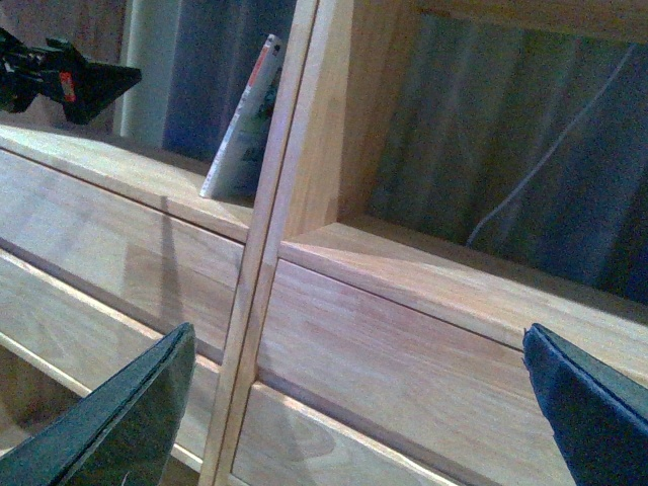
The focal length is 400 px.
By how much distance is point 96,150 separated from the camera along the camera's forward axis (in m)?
0.653

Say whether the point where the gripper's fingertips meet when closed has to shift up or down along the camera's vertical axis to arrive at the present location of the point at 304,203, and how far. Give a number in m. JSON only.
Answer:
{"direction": "up", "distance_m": 0.072}

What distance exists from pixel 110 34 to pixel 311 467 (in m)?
0.971

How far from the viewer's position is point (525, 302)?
0.418 m

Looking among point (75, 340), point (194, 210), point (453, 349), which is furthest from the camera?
point (75, 340)

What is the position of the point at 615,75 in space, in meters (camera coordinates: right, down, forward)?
(0.436, -0.259, 0.598)

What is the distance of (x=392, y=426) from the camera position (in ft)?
1.314

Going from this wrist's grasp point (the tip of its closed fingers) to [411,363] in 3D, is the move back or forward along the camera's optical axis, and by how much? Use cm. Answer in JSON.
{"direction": "forward", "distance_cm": 27.9}

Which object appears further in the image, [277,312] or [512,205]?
[512,205]

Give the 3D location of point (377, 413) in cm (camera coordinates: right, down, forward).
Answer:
(5.3, 16.7, 40.5)

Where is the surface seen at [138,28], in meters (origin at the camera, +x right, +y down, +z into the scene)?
(-0.412, -0.486, 0.884)

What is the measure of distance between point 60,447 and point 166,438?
0.028m

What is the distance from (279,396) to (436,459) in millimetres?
178

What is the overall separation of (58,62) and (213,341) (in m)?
0.370

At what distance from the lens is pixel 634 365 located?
32.3 centimetres

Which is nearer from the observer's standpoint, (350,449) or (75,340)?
(350,449)

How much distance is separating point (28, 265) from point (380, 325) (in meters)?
0.559

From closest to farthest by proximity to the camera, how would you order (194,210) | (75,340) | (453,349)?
(453,349) < (194,210) < (75,340)

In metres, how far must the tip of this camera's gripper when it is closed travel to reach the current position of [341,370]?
0.328

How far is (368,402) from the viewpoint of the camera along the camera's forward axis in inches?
16.01

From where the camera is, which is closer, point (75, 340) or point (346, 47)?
point (346, 47)

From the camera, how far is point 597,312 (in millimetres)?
448

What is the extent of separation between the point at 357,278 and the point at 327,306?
44 millimetres

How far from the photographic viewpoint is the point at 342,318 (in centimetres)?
40.2

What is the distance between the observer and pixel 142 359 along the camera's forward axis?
8.3cm

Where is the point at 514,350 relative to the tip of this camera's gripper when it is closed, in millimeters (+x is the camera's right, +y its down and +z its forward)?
(155, 65, 241)

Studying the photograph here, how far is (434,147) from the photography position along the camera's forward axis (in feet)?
2.372
